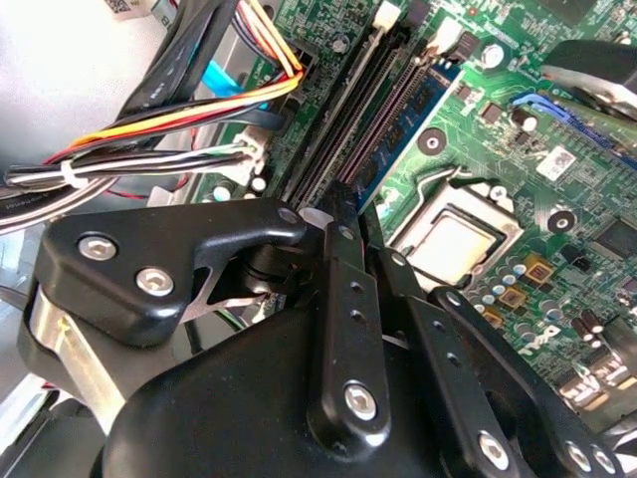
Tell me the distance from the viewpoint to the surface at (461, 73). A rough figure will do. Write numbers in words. five inches
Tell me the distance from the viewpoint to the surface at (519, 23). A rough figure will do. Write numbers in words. six inches
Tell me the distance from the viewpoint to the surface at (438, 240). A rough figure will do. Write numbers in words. seven inches
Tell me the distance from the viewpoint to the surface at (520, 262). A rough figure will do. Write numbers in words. eight inches
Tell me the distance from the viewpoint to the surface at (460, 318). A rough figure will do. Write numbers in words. four inches
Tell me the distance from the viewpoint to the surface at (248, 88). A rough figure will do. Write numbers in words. six inches
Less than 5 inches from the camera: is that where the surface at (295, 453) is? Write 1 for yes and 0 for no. 1
